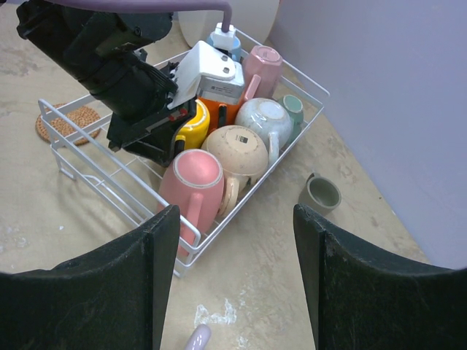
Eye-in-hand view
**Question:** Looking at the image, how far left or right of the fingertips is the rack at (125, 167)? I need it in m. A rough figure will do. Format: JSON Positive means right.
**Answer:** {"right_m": -0.12}

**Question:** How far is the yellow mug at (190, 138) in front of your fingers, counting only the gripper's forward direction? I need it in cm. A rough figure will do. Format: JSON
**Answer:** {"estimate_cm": 21}

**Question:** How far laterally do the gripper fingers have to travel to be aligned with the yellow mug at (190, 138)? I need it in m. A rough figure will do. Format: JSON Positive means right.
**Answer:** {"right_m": -0.06}

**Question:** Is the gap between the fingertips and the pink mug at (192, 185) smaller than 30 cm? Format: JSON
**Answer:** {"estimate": true}

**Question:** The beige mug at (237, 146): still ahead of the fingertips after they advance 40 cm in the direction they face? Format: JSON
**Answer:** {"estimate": false}

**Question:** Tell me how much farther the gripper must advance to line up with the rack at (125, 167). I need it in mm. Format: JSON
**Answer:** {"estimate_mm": 128}

